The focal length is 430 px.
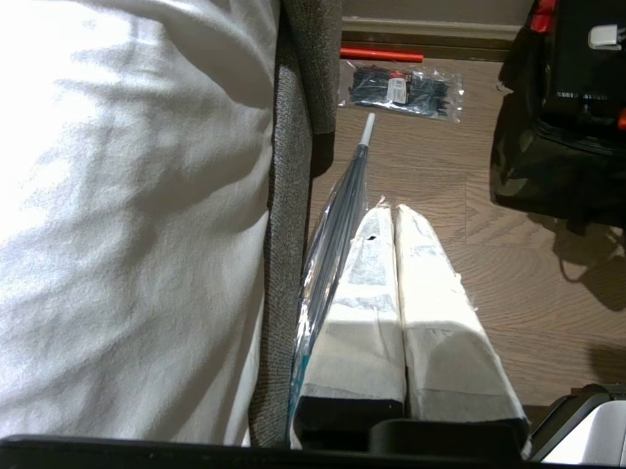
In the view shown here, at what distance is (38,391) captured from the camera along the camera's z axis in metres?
0.139

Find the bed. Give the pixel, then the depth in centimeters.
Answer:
[97,196], 16.1 centimeters

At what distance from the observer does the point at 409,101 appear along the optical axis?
2.549 feet

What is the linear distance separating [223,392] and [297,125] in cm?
31.9

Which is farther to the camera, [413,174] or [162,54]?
[413,174]

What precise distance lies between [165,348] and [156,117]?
3.95 inches

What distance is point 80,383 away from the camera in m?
0.151

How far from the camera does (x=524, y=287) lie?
0.660 metres

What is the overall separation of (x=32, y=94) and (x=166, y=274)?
0.284ft

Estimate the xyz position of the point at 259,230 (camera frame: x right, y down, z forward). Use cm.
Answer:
(-4.2, -0.2, 34.0)

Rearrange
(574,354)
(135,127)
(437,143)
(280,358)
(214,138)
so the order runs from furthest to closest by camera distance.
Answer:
(437,143)
(574,354)
(280,358)
(214,138)
(135,127)

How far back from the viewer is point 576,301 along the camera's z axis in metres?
0.646

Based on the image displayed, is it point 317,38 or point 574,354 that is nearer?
point 317,38

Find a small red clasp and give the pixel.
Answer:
[625, 118]

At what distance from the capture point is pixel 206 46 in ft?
0.765

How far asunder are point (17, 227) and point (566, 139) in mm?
547

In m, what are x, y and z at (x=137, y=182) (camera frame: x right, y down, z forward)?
(-0.071, -0.021, 0.181)

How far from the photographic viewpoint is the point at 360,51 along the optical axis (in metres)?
0.806

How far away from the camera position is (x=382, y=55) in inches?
31.62
